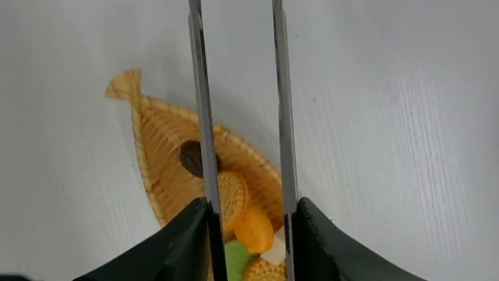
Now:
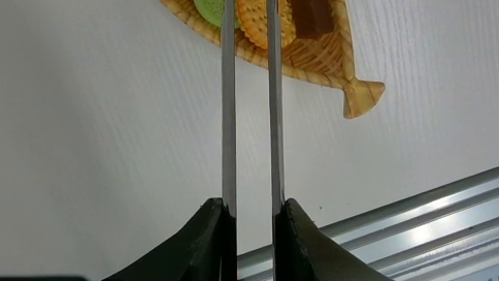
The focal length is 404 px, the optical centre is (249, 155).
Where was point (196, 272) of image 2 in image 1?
on the gripper
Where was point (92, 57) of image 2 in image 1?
out of view
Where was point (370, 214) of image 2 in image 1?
out of view
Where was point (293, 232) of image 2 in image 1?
on the gripper
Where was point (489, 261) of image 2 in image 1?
out of view
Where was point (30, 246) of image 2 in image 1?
out of view
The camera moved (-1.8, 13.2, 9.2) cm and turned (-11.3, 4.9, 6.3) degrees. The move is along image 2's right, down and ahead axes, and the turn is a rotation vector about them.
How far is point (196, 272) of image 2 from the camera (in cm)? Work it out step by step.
Same point in image 1: it moves with the camera, so can't triangulate
Estimated depth ≈ 8.2 cm
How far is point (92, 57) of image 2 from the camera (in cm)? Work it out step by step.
Same point in image 1: out of view, so can't triangulate
Estimated depth ≈ 28.6 cm
